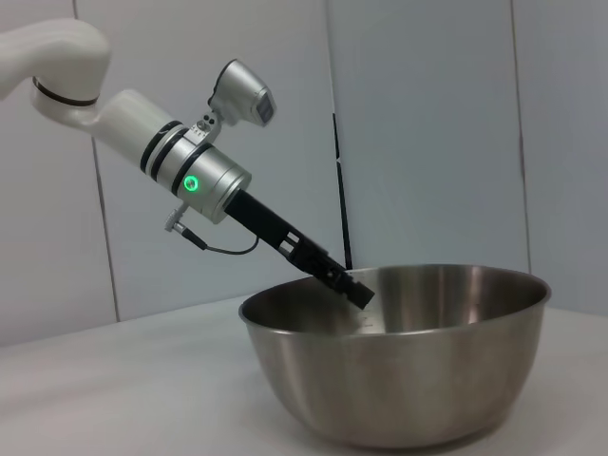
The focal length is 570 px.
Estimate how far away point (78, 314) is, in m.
0.80
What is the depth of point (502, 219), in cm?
72.1
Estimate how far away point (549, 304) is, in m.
0.68
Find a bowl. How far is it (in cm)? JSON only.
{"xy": [425, 368], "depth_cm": 33.0}
